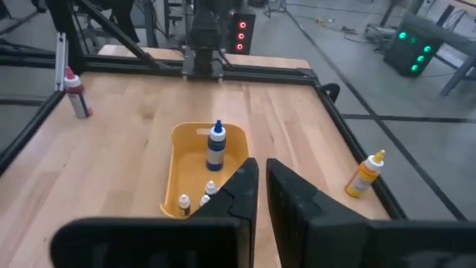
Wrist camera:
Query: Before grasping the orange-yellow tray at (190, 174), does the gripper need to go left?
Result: Yes.
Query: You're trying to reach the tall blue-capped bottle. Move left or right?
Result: Left.
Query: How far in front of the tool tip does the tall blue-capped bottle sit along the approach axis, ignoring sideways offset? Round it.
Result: 0.31 meters.
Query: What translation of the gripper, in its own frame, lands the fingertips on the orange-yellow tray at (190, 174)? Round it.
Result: Left 0.10 meters, then down 0.19 meters, then forward 0.32 meters.
